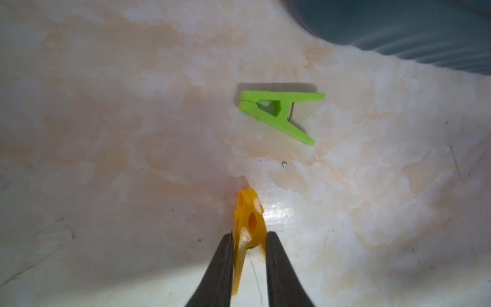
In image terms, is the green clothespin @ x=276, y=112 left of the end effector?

No

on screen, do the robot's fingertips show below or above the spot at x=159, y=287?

The robot's fingertips appear above the spot at x=159, y=287 in the image.

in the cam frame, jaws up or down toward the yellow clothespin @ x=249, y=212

I'd say up.

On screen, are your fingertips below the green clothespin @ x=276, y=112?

Yes.

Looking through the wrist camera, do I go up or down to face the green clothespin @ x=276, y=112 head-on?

Go up to aim at the green clothespin @ x=276, y=112.

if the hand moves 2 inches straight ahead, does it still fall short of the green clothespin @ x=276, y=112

No

